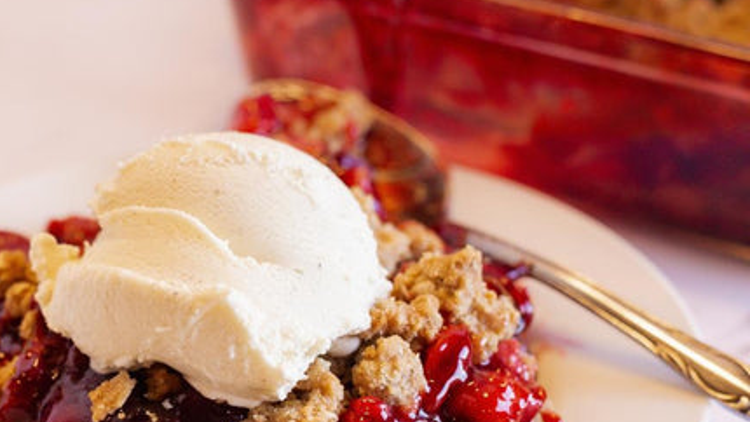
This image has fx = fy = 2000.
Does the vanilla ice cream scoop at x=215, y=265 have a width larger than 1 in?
yes
